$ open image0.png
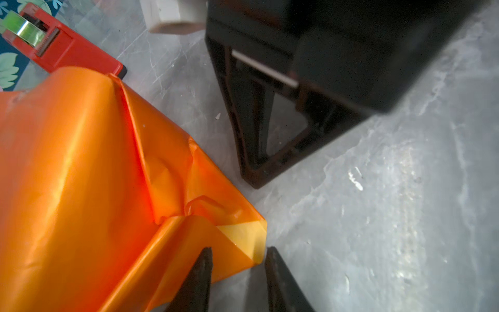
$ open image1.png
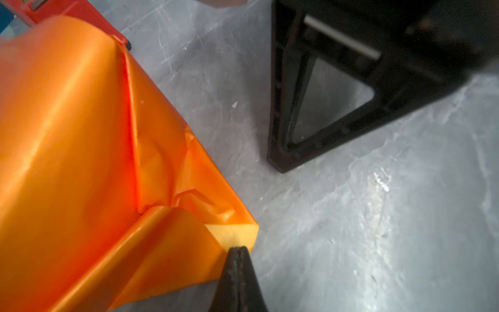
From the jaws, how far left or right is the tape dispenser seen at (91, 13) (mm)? left 142 millimetres
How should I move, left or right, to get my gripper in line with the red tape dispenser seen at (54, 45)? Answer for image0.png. left
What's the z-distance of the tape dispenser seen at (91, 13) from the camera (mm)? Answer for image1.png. about 170 millimetres
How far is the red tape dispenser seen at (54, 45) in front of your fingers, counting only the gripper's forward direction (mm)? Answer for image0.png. about 143 millimetres
